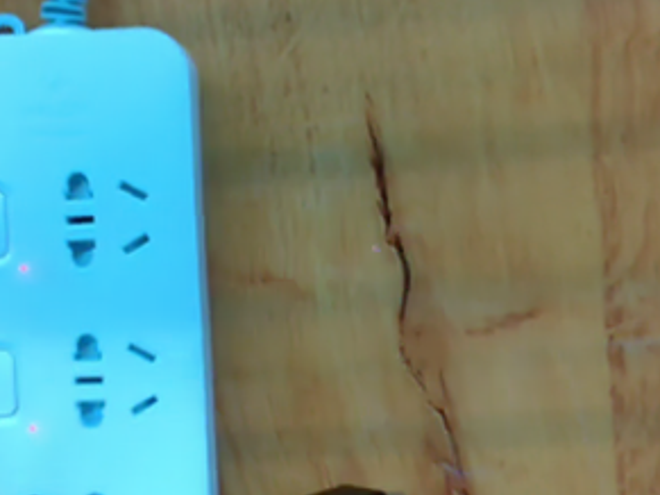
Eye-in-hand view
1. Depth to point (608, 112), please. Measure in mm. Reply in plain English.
The distance between the lens and point (608, 112) is 294 millimeters.
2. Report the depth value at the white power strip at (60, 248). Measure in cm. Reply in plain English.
The white power strip at (60, 248) sits 25.9 centimeters from the camera.
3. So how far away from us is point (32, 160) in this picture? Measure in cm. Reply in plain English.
In camera coordinates, point (32, 160) has a depth of 25.7 centimeters.
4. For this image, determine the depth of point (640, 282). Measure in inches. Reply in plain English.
The distance between the lens and point (640, 282) is 11.7 inches.
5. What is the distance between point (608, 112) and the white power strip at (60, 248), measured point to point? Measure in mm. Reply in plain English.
Between point (608, 112) and the white power strip at (60, 248), the distance is 154 millimeters.
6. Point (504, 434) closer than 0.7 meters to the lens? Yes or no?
Yes.
